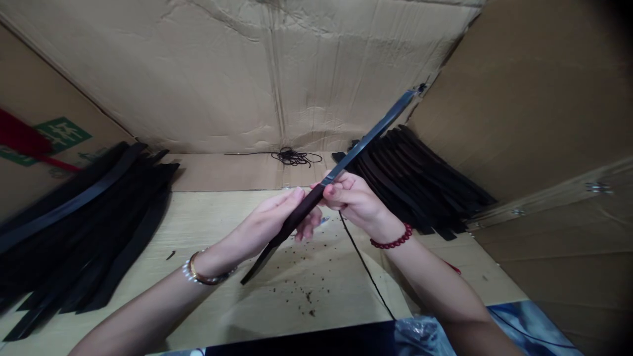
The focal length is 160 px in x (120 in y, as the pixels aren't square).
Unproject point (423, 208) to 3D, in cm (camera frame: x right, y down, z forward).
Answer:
(24.2, 8.8, 34.4)

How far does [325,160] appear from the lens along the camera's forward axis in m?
0.574

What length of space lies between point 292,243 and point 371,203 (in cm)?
24.1

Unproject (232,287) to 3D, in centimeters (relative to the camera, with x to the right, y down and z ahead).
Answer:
(-14.4, 25.1, 27.0)

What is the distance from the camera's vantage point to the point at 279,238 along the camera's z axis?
0.605 feet

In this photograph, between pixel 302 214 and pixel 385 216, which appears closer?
pixel 302 214

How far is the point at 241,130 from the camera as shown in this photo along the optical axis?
50.8 centimetres

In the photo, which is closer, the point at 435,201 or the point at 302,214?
the point at 302,214

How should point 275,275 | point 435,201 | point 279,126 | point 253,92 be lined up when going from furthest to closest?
point 279,126, point 253,92, point 435,201, point 275,275

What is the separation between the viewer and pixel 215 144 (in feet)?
1.793

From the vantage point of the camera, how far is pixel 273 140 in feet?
1.786

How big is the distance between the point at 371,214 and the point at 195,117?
0.594m

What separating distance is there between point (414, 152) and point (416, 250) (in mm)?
338

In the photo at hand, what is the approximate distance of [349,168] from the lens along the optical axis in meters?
0.508

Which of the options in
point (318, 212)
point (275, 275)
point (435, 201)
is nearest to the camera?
point (318, 212)

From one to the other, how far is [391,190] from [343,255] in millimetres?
229

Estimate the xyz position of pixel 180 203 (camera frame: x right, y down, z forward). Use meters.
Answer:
(-0.348, 0.083, 0.401)

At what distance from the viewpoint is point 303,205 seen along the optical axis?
0.167m

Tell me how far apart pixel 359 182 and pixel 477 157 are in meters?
0.335

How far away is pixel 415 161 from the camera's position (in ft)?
1.314

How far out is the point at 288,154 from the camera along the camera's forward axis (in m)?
0.580

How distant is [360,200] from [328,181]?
2.00 inches
